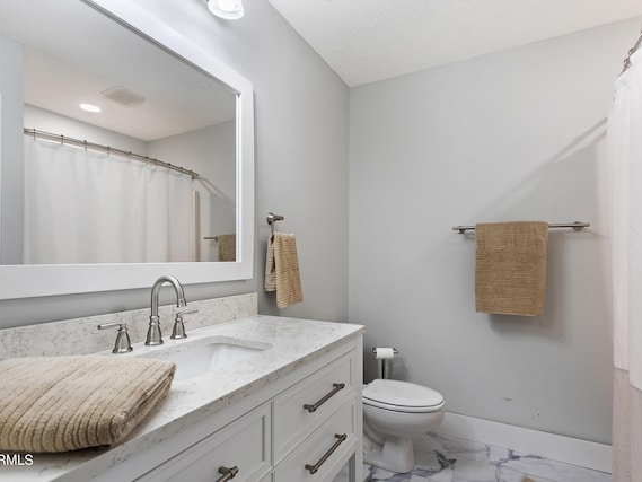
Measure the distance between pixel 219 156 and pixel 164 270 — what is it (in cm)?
54

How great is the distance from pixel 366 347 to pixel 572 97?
6.51 feet

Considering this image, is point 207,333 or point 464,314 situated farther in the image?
point 464,314

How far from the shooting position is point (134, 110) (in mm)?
1114

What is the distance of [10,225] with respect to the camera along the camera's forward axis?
0.80 m

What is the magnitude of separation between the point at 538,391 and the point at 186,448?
215 centimetres

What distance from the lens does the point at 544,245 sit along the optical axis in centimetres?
196

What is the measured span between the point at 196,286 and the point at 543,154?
6.74ft

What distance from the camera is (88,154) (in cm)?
98

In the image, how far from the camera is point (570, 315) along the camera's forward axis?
2.02 metres

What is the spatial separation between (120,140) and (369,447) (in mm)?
2014

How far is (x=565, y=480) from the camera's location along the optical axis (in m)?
1.83

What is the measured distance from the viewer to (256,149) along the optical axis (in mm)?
1631

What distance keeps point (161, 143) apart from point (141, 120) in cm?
10

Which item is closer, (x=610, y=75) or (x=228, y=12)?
(x=228, y=12)

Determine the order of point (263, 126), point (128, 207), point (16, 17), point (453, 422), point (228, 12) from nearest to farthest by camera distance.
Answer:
point (16, 17) → point (128, 207) → point (228, 12) → point (263, 126) → point (453, 422)

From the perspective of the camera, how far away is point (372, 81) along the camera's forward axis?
8.39 feet

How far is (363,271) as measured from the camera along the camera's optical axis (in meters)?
2.56

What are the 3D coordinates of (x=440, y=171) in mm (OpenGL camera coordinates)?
(790, 465, -2342)

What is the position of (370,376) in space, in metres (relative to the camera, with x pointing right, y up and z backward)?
(0.35, -0.97, -2.49)

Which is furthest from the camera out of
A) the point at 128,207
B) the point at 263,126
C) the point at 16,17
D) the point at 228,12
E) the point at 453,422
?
the point at 453,422

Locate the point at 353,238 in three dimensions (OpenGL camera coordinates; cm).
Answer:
(24, 2, -261)

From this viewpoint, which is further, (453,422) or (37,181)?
(453,422)
